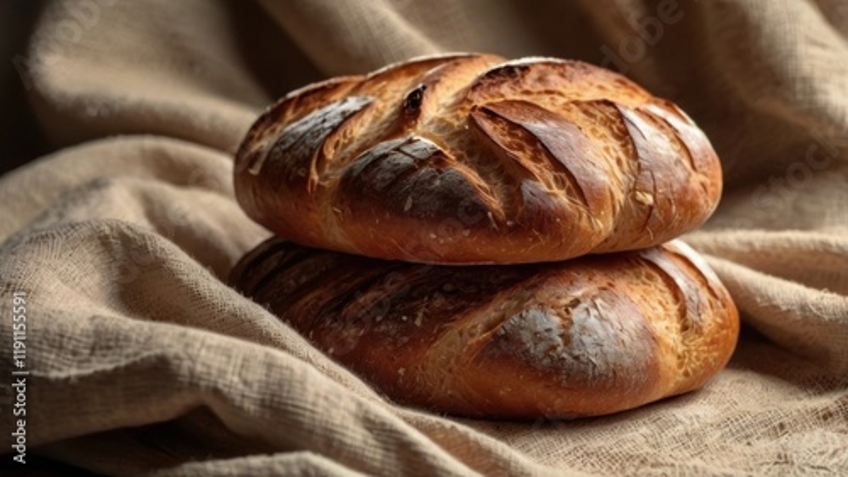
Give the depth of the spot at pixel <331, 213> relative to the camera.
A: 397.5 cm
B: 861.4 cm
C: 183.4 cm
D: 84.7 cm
D
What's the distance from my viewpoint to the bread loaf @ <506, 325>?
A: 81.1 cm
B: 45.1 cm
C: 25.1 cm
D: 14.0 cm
A
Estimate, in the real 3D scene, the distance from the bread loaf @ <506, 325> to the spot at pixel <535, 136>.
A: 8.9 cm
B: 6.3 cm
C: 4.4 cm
A
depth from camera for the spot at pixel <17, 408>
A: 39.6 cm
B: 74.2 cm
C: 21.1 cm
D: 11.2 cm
B
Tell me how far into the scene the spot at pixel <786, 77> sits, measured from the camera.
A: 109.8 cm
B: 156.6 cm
A
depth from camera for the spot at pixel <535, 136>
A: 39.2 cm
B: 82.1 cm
B
